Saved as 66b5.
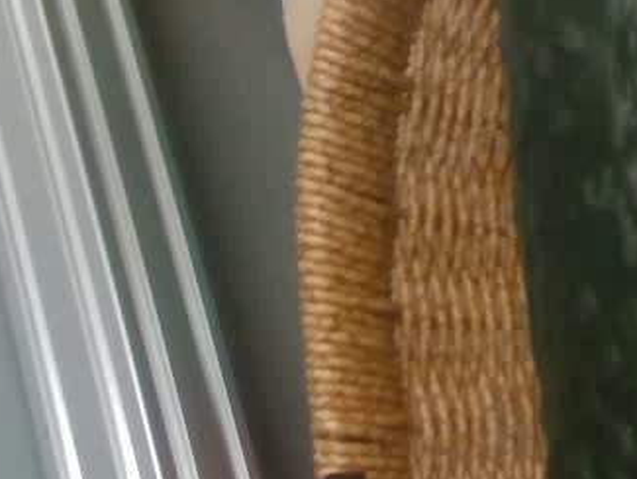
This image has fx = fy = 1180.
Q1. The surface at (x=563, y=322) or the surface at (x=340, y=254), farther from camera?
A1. The more distant is the surface at (x=340, y=254).

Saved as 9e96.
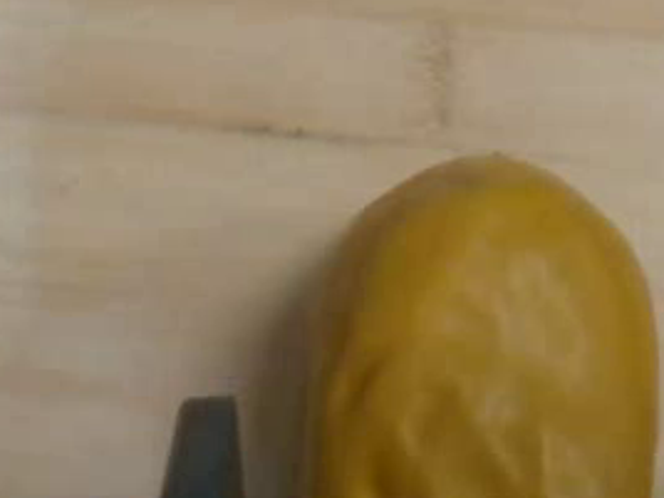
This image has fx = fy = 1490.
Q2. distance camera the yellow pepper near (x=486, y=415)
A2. Its depth is about 20.8 cm.

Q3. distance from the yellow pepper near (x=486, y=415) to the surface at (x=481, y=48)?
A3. Roughly 9.4 cm in a straight line.

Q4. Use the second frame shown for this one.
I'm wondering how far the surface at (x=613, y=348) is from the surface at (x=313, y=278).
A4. The distance is about 6.9 cm.

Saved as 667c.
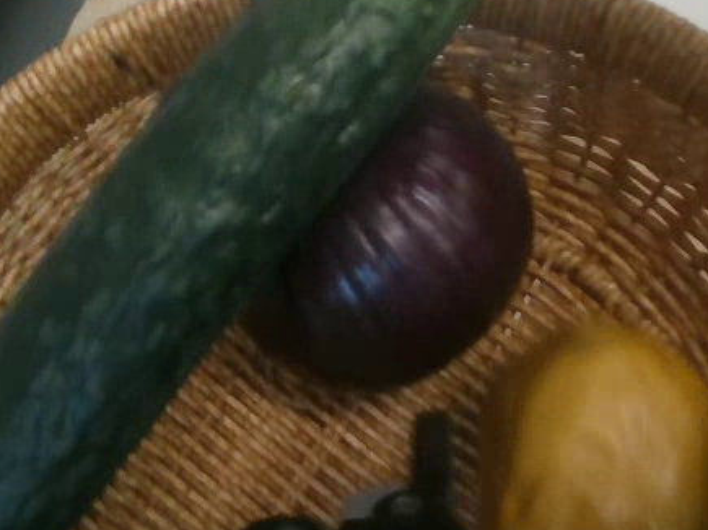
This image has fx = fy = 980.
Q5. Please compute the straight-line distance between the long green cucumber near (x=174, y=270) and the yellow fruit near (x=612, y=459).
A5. It comes to 9.6 cm.

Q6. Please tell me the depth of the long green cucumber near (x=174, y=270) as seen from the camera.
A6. That's 19.9 cm.

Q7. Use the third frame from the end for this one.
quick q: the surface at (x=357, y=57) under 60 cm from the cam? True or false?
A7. true

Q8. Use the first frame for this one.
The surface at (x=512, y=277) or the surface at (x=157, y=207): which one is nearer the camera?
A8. The nearer one is the surface at (x=512, y=277).

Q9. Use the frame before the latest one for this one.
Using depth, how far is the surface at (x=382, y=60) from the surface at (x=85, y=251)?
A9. 6.5 cm or so.

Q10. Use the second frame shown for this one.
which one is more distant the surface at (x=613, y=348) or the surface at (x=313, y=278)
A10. The farther one is the surface at (x=313, y=278).

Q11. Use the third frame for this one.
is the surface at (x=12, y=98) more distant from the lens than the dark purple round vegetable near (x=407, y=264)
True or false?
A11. true

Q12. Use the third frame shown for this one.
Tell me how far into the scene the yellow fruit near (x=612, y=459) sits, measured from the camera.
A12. Maybe 19.5 cm.

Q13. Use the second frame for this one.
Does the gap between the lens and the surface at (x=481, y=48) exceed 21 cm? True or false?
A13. true

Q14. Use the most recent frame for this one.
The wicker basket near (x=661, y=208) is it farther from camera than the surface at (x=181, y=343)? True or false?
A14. true

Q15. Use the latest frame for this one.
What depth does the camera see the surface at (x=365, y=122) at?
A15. 20.6 cm from the camera.

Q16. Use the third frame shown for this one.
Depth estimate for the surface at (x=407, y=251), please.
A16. The depth is 22.5 cm.

